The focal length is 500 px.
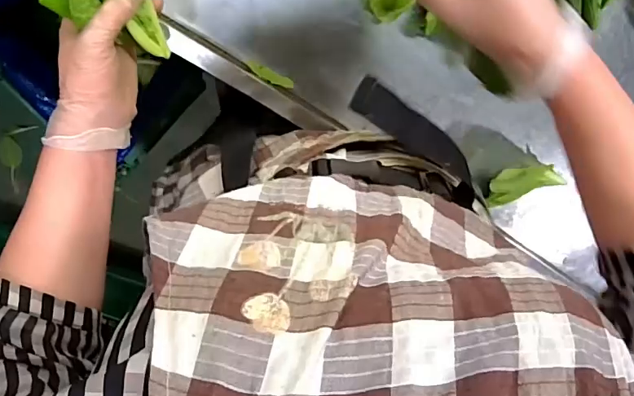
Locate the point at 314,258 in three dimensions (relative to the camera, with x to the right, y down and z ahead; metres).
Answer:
(-0.001, 0.030, 0.250)

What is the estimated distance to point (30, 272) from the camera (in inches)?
12.48

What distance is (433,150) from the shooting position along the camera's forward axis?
379mm

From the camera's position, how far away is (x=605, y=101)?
287 millimetres

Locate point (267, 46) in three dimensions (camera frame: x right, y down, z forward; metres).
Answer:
(-0.048, -0.149, 0.476)

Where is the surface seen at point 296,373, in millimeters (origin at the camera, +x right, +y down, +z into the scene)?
(-7, 72, 197)

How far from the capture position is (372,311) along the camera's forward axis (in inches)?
8.78

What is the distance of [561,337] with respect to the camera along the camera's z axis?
0.681ft

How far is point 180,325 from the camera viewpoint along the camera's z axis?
20.9cm

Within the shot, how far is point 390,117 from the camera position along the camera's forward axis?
1.221 feet

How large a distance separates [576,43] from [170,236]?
0.280 metres

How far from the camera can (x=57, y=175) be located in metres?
0.333

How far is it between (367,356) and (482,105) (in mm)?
431

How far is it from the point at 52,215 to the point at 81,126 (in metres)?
0.071

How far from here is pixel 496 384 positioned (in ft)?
0.641
